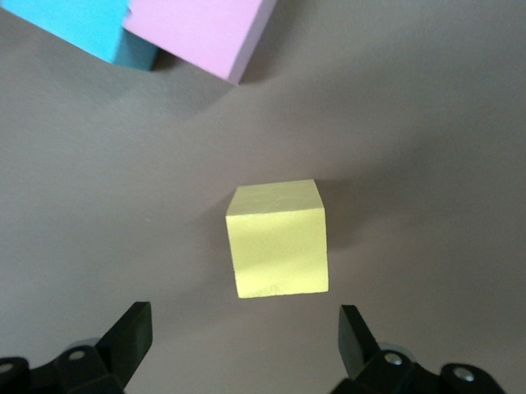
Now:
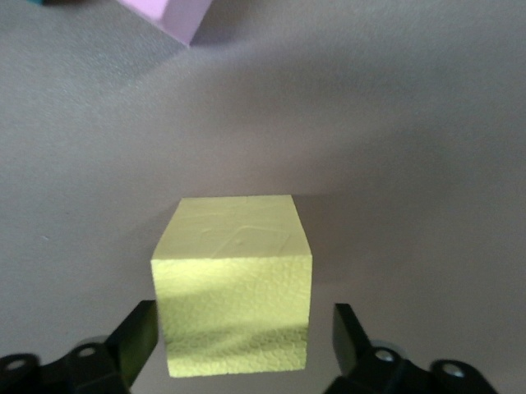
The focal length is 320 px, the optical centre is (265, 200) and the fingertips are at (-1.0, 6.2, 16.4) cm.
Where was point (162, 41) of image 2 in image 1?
[221, 83]
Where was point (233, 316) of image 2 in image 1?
[277, 252]
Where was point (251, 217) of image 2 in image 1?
[286, 192]
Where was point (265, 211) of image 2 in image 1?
[295, 189]
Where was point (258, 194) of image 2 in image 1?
[290, 180]
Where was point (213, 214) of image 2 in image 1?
[260, 193]
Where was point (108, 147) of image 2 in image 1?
[188, 155]
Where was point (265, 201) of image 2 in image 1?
[295, 183]
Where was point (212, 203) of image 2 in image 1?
[258, 187]
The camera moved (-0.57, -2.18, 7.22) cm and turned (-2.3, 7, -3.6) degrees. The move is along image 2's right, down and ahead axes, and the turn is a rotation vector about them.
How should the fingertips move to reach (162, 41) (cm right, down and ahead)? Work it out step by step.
In image 1: (221, 83)
Lens distortion: small
Corrected for the turn = (221, 83) rotated by (2.3, -7, 3.6) degrees = (187, 61)
Shift in x = 187 − 162 = 25 px
Pixels from centre = 187 − 265 = -78 px
Depth = (focal length × move right − pixels from centre × move ahead) ÷ shift = (320 × (-0.57) − (-78) × 7.22) ÷ 25 = (-182.4 − (-563.16)) ÷ 25 = 380.76 ÷ 25 = 15.2 cm
Right of the camera ≈ -5.0 cm
Down from the camera ≈ -7.7 cm
Offset = (right, down, depth) − fingertips = (-5.0, -7.7, 15.2) − (-1.0, 6.2, 16.4) = (-4.0, -13.9, -1.2) cm
Between the fingers? no
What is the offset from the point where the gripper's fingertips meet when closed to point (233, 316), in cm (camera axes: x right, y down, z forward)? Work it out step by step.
In image 1: (277, 252)
Lens distortion: small
Corrected for the turn = (277, 252) rotated by (2.3, -7, 3.6) degrees = (235, 238)
Shift in y = 238 − 316 = -78 px
Pixels from centre = 238 − 200 = 38 px
Depth = (focal length × move down − pixels from centre × move ahead) ÷ shift = (320 × (-2.18) − 38 × 7.22) ÷ (-78) = (-697.6 − 274.36) ÷ (-78) = -971.96 ÷ (-78) = 12.5 cm
Right of the camera = (x − centre x) × depth ÷ focal length = (233 − 265) × 12.5 ÷ 320 = -1.2 cm
Down from the camera = (y − centre y) × depth ÷ focal length = (316 − 200) × 12.5 ÷ 320 = 4.5 cm
Offset = (right, down, depth) − fingertips = (-1.2, 4.5, 12.5) − (-1.0, 6.2, 16.4) = (-0.2, -1.7, -3.9) cm
Between the fingers? no
